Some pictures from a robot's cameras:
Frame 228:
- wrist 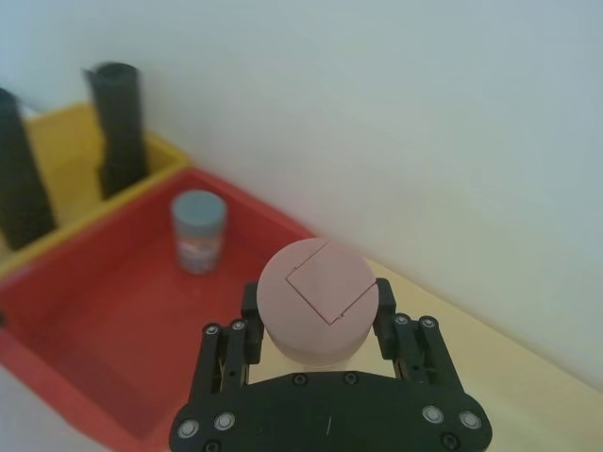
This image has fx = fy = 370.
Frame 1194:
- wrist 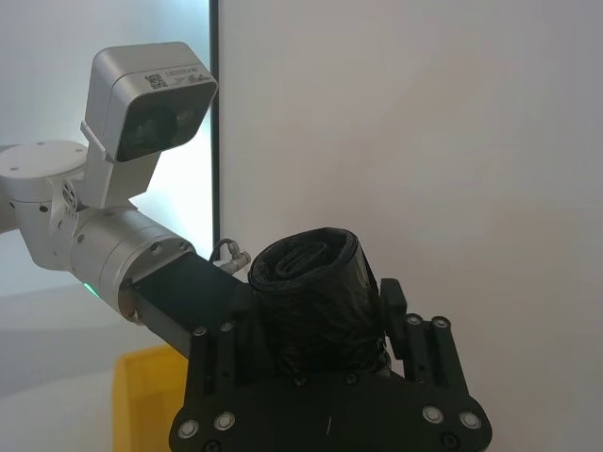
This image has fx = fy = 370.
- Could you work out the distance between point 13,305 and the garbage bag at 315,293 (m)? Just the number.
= 0.750
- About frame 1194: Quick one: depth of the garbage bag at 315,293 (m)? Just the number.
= 0.133
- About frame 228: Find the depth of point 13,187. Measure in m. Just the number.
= 0.313
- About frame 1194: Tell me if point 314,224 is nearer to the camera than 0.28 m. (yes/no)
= no
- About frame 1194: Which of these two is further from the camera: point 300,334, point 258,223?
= point 258,223
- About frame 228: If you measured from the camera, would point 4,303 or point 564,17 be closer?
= point 564,17
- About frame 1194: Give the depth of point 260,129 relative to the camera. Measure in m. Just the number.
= 0.665
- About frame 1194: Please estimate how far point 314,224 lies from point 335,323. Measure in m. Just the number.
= 0.413
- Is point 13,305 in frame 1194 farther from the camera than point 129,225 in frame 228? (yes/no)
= yes
